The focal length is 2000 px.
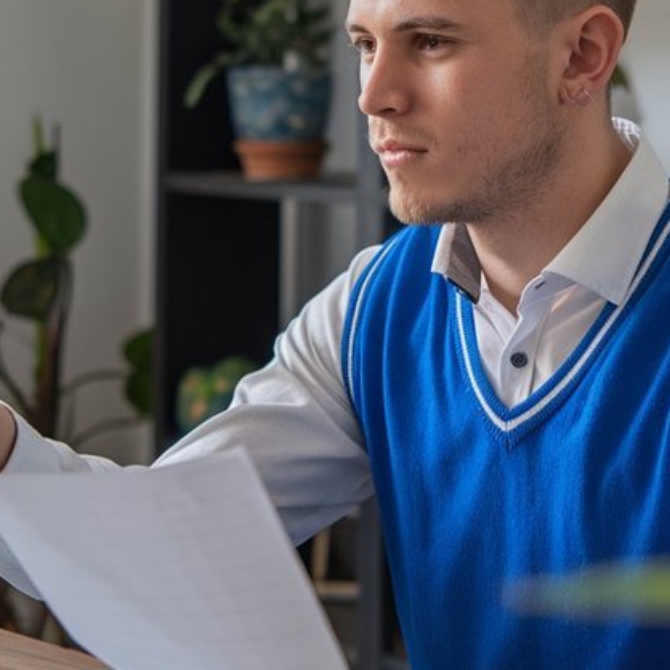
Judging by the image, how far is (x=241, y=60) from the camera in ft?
11.5

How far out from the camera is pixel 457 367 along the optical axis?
1.72m

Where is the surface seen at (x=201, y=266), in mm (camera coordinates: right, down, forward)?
(-246, -125, 3672)

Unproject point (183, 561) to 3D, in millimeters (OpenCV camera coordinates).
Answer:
(-73, 110, 971)

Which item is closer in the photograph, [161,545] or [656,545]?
[161,545]

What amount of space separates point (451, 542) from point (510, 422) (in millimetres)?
125

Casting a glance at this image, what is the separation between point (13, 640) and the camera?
5.34 feet

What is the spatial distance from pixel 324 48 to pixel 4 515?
2731mm

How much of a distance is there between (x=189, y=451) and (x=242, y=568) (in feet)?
2.58

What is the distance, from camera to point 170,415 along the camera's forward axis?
3680mm

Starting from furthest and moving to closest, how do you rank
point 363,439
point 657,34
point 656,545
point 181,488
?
point 657,34, point 363,439, point 656,545, point 181,488

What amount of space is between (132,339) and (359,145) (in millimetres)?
805

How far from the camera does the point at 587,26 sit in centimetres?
171

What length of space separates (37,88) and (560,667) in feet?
7.92

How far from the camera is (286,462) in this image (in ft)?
5.89

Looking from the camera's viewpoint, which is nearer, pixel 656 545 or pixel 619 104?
pixel 656 545

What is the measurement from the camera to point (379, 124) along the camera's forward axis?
1.64 meters

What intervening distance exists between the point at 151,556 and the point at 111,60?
3.00 meters

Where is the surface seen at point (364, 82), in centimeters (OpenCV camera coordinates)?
(2, -21, 163)

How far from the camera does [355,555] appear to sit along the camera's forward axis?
11.5ft

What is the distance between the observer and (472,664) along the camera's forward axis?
1.67 m

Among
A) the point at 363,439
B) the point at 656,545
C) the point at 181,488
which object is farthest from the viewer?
the point at 363,439

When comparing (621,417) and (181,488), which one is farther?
(621,417)
